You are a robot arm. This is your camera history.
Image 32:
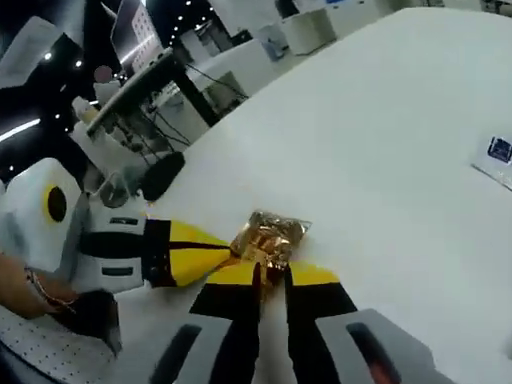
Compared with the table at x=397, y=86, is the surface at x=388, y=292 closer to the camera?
Yes
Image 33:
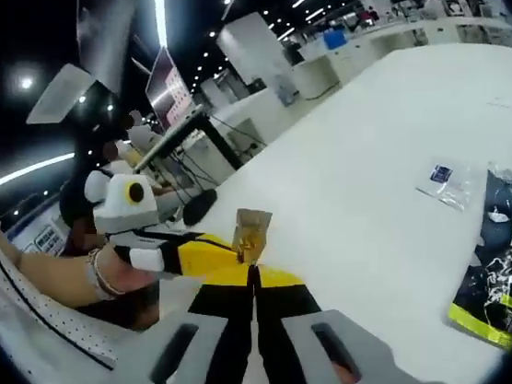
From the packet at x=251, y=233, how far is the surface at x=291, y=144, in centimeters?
30.9 cm
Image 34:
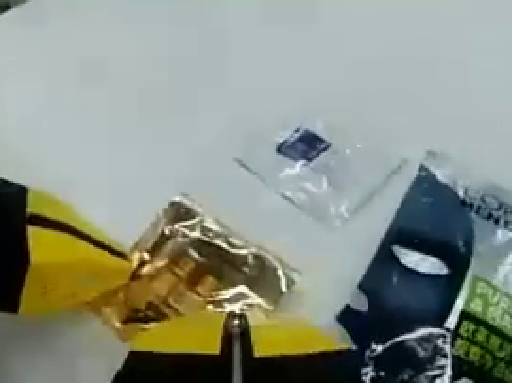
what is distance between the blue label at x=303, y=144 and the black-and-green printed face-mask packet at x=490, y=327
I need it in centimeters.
13.3 cm
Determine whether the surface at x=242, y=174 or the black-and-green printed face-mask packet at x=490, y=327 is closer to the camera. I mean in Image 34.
The black-and-green printed face-mask packet at x=490, y=327
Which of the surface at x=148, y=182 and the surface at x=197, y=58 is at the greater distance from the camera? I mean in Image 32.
The surface at x=197, y=58
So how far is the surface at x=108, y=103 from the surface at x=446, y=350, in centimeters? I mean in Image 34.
23.3 cm
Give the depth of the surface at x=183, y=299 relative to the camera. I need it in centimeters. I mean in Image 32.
16.2 cm
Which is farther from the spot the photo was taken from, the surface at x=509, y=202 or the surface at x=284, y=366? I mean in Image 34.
The surface at x=509, y=202
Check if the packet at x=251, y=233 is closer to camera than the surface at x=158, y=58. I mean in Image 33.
Yes
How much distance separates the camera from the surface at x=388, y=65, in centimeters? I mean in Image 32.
22.3 cm
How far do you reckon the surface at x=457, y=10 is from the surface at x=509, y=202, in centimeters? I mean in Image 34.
25.9 cm
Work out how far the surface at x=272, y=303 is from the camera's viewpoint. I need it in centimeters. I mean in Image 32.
12.3 cm
